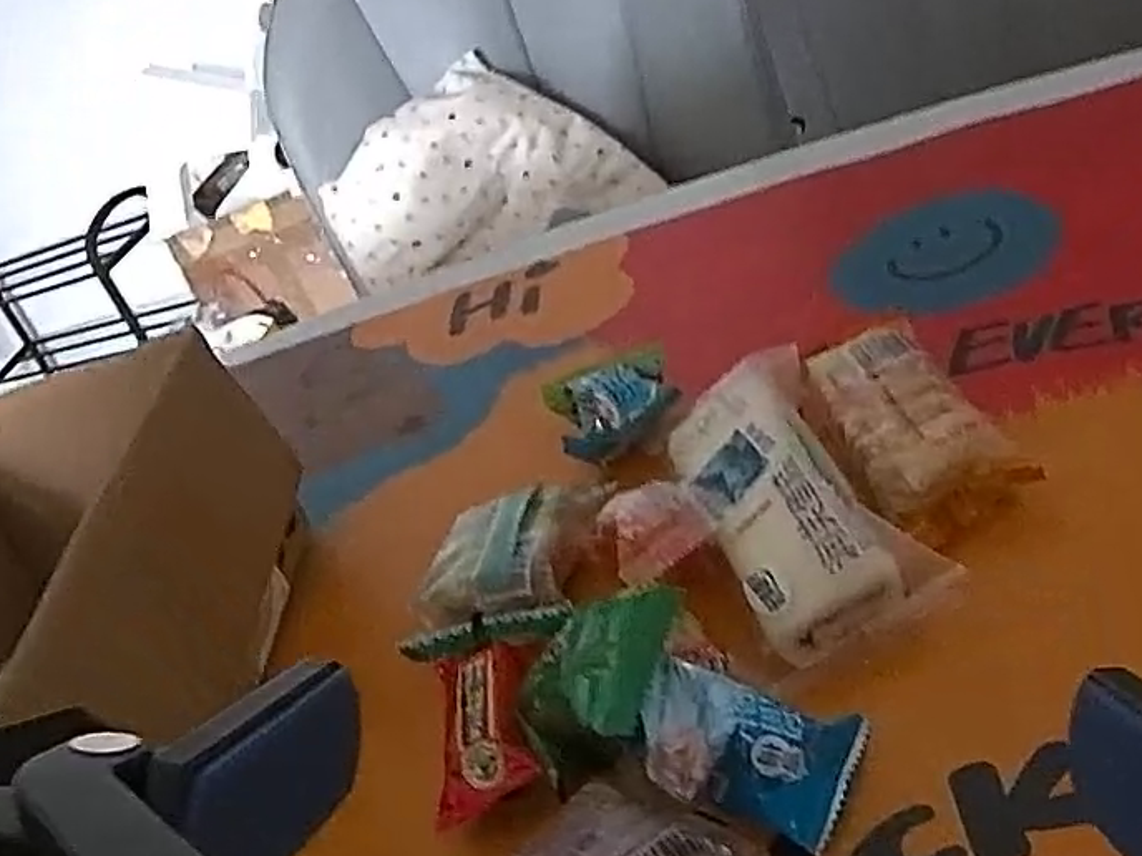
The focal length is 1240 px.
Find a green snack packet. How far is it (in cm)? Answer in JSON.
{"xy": [580, 695], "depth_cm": 30.5}
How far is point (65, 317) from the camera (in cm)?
239.5
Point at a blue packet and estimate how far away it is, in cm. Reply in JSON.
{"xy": [727, 740], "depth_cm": 29.1}
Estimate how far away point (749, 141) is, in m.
1.059
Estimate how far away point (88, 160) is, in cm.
218.0
